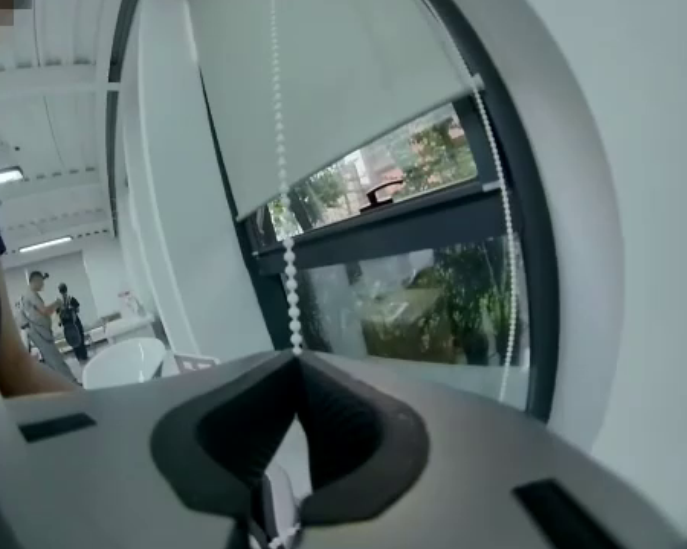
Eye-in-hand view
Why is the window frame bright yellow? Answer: The window frame isn't yellow; it is dark grey or black.
Need the farther of the blind at pixel <330, 75> and the spot at <135, 349> from the camera. Answer: The spot at <135, 349>.
How much distance separates the camera from the spot at <269, 157>, in millimeters? Answer: Roughly 525 mm.
Checking: how far is the spot at <240, 272> from my camera right now, in millimeters? Answer: Roughly 693 mm.
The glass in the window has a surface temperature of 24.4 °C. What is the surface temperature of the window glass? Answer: 24.4 °C
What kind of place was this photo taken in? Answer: It was taken indoors, beside a window in a bright white room with people in the background.
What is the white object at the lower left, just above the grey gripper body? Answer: It is a white chair with a curved back.
